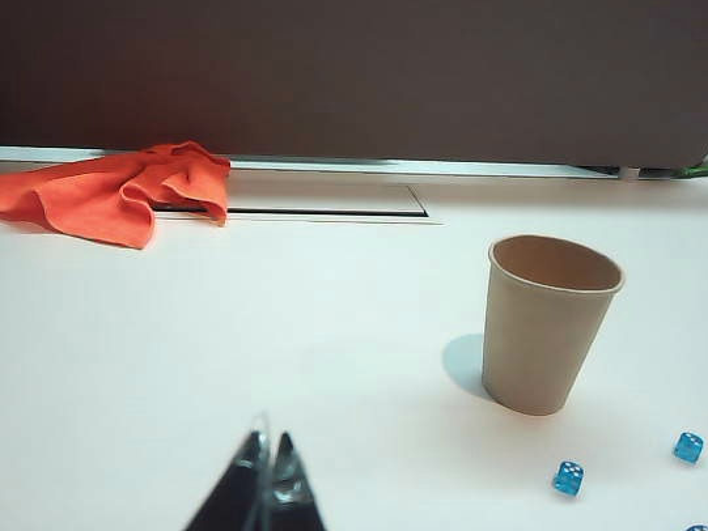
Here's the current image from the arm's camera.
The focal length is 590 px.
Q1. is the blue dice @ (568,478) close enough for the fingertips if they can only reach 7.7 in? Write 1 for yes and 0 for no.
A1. 0

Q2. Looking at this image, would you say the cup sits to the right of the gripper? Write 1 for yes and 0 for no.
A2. 1

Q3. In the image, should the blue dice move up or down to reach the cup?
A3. up

